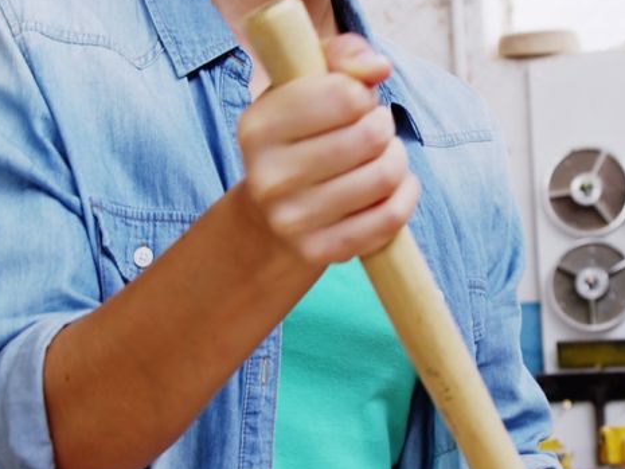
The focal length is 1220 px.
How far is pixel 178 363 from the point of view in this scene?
2.10 ft

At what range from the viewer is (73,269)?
30.4 inches

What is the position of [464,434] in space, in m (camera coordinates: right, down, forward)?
(0.08, 0.11, 0.67)

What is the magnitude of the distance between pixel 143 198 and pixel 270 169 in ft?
1.01

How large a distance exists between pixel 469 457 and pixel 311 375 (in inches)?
9.8

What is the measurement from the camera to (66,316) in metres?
0.72

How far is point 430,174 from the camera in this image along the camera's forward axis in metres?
1.05

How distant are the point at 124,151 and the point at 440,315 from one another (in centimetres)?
31

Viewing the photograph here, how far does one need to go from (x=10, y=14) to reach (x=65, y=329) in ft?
0.87

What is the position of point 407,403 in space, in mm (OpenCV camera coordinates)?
(78, 138, 997)

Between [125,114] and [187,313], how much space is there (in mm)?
268

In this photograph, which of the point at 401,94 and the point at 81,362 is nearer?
the point at 81,362

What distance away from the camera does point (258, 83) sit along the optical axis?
98cm

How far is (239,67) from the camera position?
0.95 m

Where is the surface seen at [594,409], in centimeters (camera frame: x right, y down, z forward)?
(74, 46, 314)

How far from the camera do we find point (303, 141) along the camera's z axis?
0.55 meters

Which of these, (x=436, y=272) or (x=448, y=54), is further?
(x=448, y=54)

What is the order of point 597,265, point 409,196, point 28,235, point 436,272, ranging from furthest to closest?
point 597,265, point 436,272, point 28,235, point 409,196

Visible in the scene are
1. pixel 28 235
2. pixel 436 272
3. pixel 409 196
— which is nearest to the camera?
pixel 409 196

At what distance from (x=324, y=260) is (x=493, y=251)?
0.56 meters

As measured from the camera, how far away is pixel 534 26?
11.7 ft

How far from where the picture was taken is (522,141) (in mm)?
3291

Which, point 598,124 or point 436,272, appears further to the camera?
point 598,124
